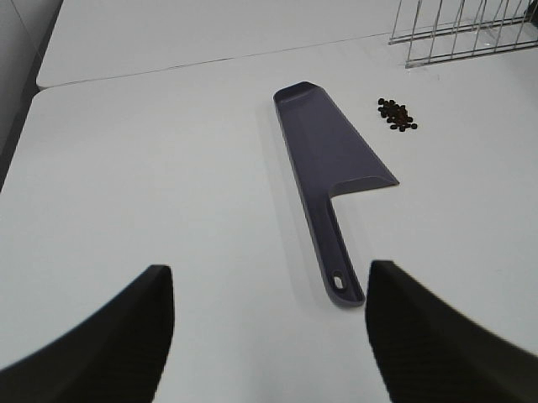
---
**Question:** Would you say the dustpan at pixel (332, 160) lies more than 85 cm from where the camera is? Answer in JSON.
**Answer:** {"value": false}

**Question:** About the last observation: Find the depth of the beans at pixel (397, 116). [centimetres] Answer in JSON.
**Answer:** {"value_cm": 54.7}

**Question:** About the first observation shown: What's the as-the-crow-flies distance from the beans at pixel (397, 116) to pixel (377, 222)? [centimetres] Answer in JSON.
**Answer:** {"value_cm": 17.9}

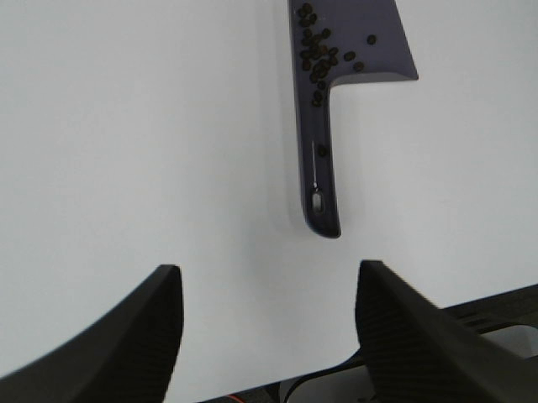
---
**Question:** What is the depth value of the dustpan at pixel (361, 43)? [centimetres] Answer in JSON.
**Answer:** {"value_cm": 38.7}

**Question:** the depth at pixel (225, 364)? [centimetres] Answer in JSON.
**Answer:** {"value_cm": 34.7}

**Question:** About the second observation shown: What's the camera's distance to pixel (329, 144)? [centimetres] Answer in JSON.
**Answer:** {"value_cm": 36.6}

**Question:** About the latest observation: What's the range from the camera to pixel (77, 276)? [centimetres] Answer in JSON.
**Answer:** {"value_cm": 35.7}

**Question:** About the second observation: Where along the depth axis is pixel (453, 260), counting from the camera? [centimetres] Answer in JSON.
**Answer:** {"value_cm": 36.2}

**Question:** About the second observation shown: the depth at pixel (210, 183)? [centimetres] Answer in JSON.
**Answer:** {"value_cm": 36.9}

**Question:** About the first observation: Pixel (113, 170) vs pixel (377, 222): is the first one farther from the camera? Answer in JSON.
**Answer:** {"value": true}

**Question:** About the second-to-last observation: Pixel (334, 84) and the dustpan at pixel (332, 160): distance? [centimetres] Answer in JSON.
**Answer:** {"value_cm": 16.3}

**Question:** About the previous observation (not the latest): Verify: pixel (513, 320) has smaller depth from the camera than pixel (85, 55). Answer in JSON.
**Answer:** {"value": true}

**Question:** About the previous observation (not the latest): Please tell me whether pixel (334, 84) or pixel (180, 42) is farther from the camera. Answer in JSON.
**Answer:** {"value": "pixel (180, 42)"}

